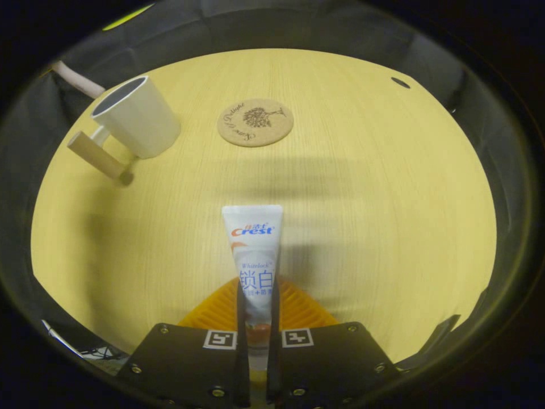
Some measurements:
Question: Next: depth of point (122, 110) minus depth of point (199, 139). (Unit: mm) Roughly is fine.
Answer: -101 millimeters

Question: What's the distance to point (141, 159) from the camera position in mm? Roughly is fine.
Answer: 199 millimeters

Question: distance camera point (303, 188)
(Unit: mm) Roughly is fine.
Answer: 179 millimeters

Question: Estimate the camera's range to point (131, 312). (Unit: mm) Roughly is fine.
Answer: 133 millimeters

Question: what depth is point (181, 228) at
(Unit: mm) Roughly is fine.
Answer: 168 millimeters

